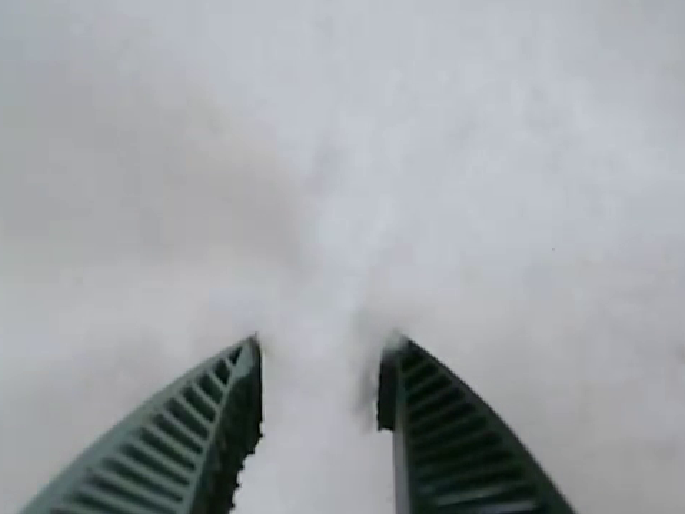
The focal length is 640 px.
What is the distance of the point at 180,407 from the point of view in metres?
0.107

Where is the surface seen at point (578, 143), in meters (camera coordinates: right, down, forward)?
(0.054, -0.026, 0.152)

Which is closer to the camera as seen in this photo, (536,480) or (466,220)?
(536,480)

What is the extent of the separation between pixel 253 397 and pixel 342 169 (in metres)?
0.057

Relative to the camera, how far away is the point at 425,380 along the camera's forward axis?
0.374 feet

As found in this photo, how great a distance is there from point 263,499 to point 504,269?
0.266ft

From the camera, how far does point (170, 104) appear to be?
14.2 cm

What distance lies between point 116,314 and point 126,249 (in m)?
0.016

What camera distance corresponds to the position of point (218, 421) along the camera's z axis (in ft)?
0.339

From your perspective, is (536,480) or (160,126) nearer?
(536,480)

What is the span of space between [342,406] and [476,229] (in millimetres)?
53

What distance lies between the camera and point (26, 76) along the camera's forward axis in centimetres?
13.8

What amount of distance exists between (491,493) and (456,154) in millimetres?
84

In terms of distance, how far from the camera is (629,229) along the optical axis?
15.6cm

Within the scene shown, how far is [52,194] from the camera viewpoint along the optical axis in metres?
0.143

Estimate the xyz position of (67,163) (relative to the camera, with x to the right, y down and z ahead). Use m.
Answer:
(-0.062, -0.021, 0.142)

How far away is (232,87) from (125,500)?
0.297ft

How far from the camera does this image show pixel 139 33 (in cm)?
13.9

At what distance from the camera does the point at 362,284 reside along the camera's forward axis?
0.154m

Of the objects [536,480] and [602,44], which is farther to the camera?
[602,44]

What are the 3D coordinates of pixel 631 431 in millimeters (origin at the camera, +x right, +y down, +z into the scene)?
(71, 43, 165)
